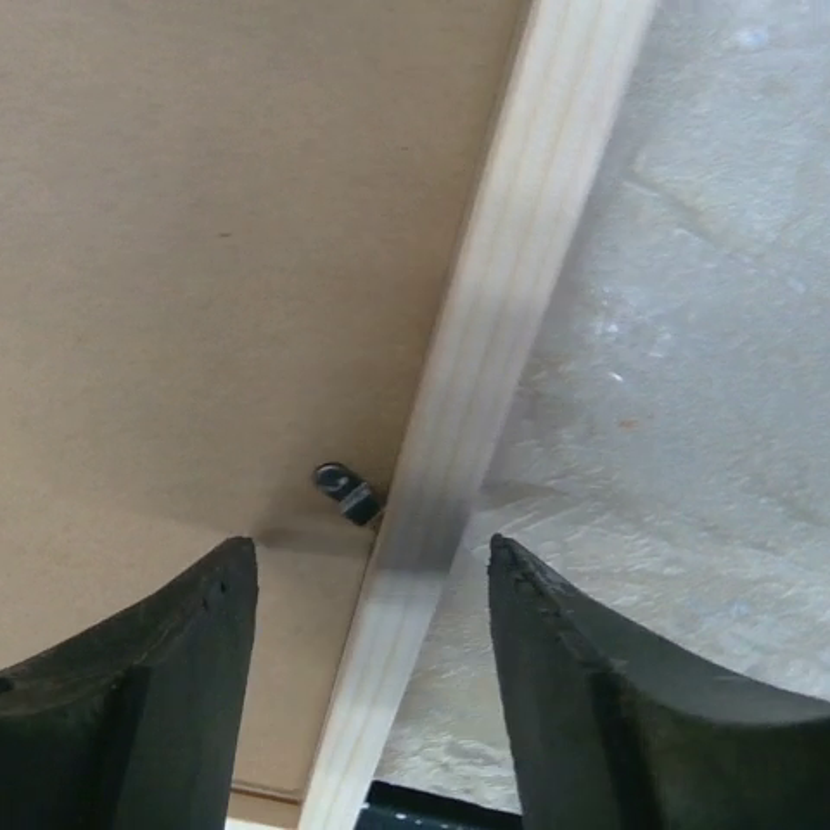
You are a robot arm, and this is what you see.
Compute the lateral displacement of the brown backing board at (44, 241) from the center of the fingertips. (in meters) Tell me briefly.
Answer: About 0.059 m to the left, I think.
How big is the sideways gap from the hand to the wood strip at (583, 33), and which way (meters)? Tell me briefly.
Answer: Should be 0.032 m to the right.
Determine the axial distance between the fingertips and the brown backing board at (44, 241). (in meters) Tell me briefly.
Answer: 0.035 m.
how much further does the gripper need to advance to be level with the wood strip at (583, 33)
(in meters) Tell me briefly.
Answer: Around 0.035 m to go.
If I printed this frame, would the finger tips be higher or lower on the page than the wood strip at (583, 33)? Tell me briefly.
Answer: In the frame, the finger tips appear lower than the wood strip at (583, 33).
